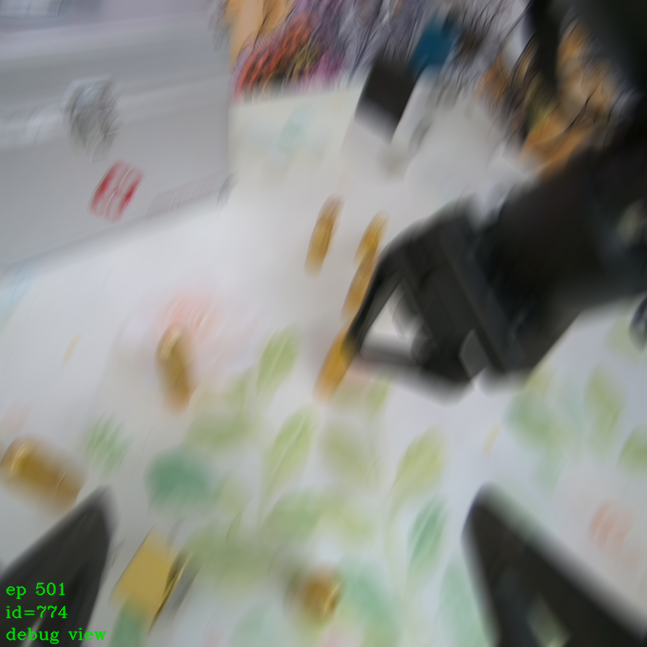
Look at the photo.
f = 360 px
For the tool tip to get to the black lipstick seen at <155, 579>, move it 2.4 inches to the left, 3.2 inches down and 1.2 inches forward.
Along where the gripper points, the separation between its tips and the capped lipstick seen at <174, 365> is 5.4 inches.
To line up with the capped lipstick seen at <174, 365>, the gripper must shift left.
